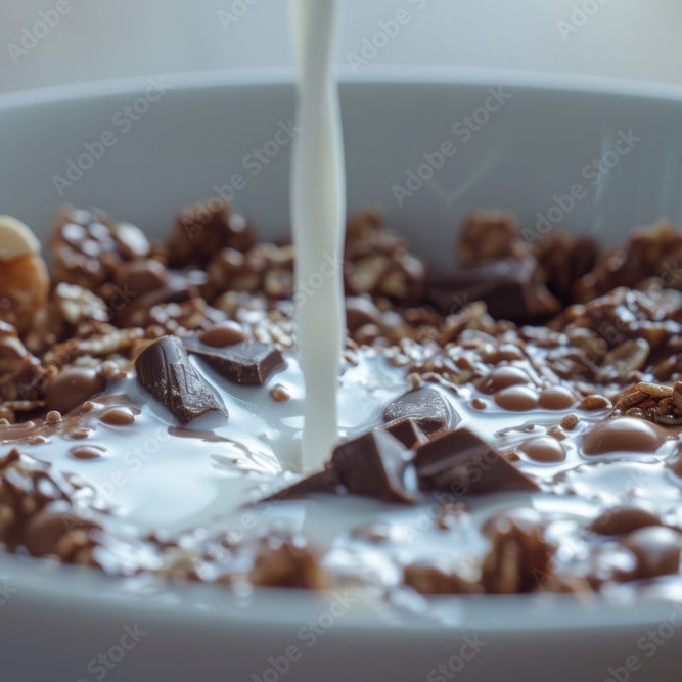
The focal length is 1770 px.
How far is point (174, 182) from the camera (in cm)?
30.1
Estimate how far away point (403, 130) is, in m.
0.299
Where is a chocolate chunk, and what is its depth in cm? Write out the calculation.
Location: (495, 290)
Edges: (426, 285), (556, 299)
Size in pixels = sqrt((556 - 426)^2 + (299 - 285)^2) = 131 px
Real size: about 2.1 cm
Distance = focal length * real size / size in pixels = 1770 * 2.1 / 131 = 28.4 cm
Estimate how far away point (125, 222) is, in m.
0.301
